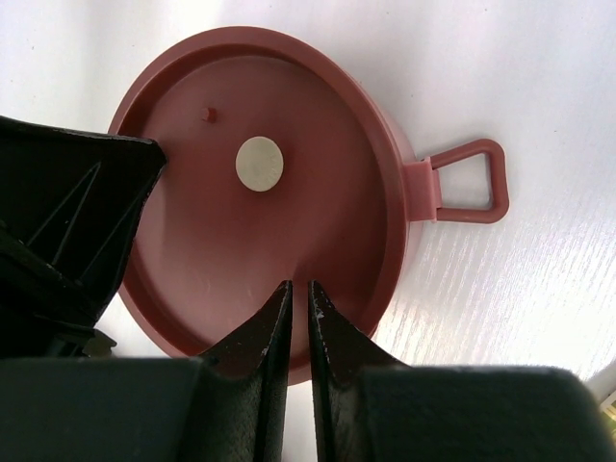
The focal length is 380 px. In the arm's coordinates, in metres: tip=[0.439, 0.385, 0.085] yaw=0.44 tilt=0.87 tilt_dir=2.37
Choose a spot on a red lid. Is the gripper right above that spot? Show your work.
Red lid: at (218, 243)
Where the gripper would land: (299, 284)
Error right in the picture ≈ -0.038 m
Error up in the picture ≈ 0.015 m
Picture right, in the arm's axes = (cos(yaw), sin(yaw)) = (cos(0.44), sin(0.44)) = (0.905, 0.426)
Picture up, in the arm's axes = (-sin(yaw), cos(yaw)) = (-0.426, 0.905)
Move = error right × picture right + error up × picture up = -0.038 × (0.905, 0.426) + 0.015 × (-0.426, 0.905) = (-0.041, -0.003) m
Target = tip + move = (0.439, 0.385) + (-0.041, -0.003) = (0.398, 0.382) m
Length of the move = √((-0.041)² + (-0.003)²) = 0.041 m
Lined up (within 0.02 m)? 0.041 ≥ 0.02, so no
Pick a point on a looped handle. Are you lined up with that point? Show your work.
Looped handle: at (491, 148)
Where the gripper would land: (299, 284)
Error right in the picture ≈ 0.072 m
Error up in the picture ≈ 0.058 m
Picture right, in the arm's axes = (cos(yaw), sin(yaw)) = (cos(0.44), sin(0.44)) = (0.905, 0.426)
Picture up, in the arm's axes = (-sin(yaw), cos(yaw)) = (-0.426, 0.905)
Move = error right × picture right + error up × picture up = 0.072 × (0.905, 0.426) + 0.058 × (-0.426, 0.905) = (0.040, 0.083) m
Target = tip + move = (0.439, 0.385) + (0.040, 0.083) = (0.479, 0.468) m
Length of the move = √(0.040² + 0.083²) = 0.092 m
Lined up (within 0.02 m)? 0.092 ≥ 0.02, so no
